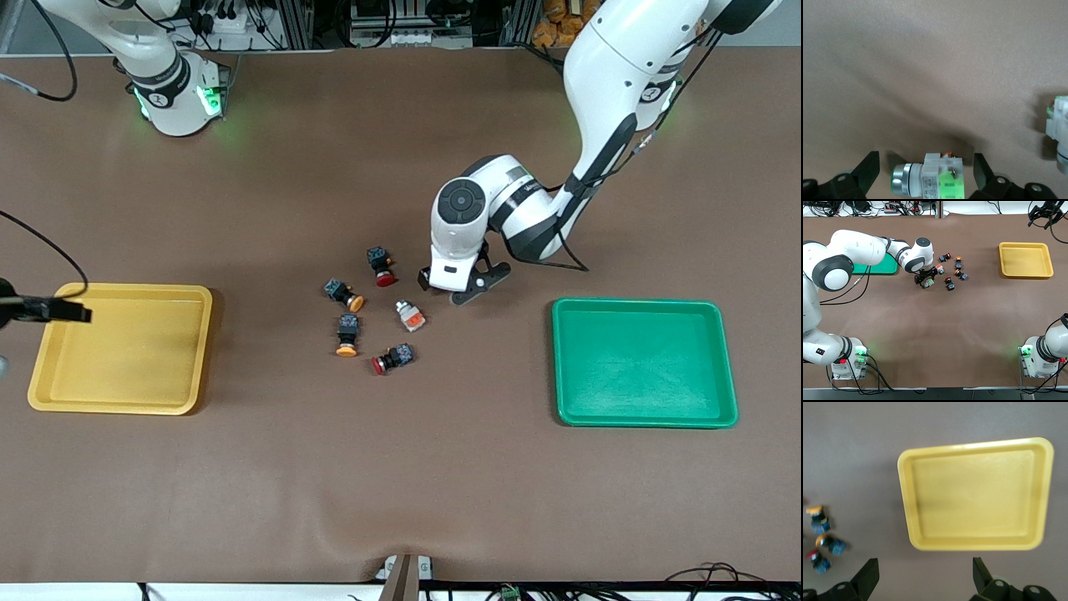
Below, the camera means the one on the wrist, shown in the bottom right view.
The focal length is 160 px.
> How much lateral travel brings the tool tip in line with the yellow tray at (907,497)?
60 mm left.
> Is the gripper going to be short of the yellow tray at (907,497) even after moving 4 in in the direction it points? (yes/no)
Yes.
